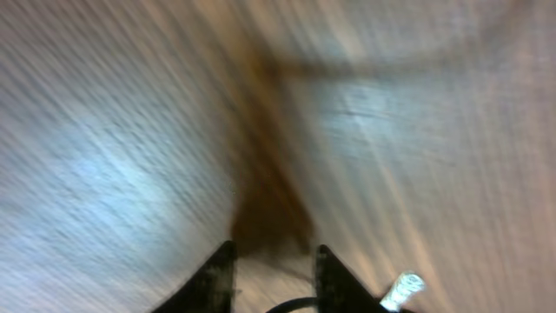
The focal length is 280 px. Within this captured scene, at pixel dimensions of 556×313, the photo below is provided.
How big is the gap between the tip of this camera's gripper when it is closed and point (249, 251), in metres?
0.011

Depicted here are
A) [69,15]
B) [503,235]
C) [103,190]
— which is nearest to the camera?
[69,15]

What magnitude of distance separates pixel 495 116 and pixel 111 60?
11.0 centimetres

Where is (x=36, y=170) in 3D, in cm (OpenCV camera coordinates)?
(-7.0, 0.4, 8.1)

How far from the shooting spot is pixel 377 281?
4.48 inches

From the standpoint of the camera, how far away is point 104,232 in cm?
9.2

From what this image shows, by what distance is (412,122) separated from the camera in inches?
3.33

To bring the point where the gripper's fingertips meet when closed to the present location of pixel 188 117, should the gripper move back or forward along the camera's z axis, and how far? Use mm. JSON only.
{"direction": "back", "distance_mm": 17}

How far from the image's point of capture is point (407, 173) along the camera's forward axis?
0.092m

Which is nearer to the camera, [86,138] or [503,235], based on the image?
[86,138]

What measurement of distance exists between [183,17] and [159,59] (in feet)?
0.039

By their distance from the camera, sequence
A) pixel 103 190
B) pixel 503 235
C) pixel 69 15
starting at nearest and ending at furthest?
pixel 69 15 < pixel 103 190 < pixel 503 235

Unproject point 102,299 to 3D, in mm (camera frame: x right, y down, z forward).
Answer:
(-66, 54, 105)

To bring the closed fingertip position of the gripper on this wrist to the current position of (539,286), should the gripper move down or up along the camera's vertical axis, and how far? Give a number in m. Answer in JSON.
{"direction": "down", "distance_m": 0.024}

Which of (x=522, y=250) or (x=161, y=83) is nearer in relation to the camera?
(x=161, y=83)

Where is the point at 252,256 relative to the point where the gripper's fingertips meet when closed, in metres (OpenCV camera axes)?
(-0.009, 0.002, 0.007)

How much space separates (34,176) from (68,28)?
0.045 m

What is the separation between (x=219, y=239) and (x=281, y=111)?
0.050m

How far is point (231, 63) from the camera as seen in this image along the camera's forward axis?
7.3 centimetres

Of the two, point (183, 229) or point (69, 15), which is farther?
point (183, 229)

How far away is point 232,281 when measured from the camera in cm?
9.1

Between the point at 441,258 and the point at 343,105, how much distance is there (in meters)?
0.078

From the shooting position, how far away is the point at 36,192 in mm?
84

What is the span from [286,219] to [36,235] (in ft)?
0.266

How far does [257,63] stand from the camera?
2.88 inches

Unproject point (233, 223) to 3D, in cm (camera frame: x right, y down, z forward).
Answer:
(-1.5, 2.2, 9.5)

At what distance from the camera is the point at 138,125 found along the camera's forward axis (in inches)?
3.06
